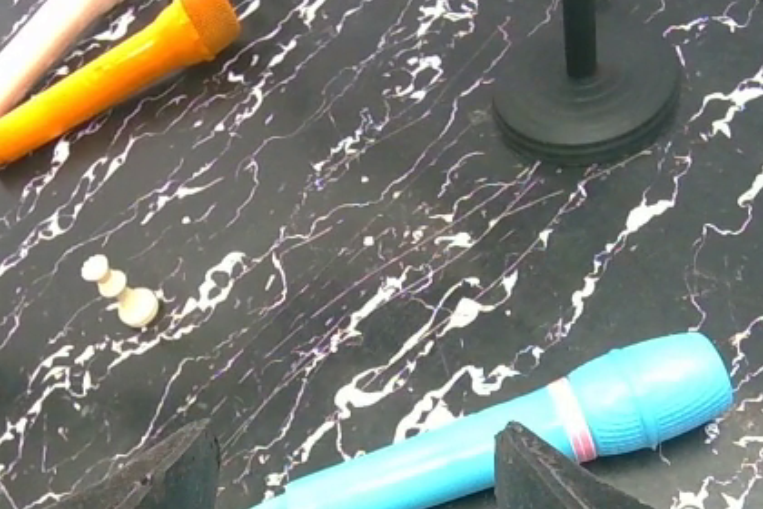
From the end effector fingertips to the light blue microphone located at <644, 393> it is 18.8 centimetres.
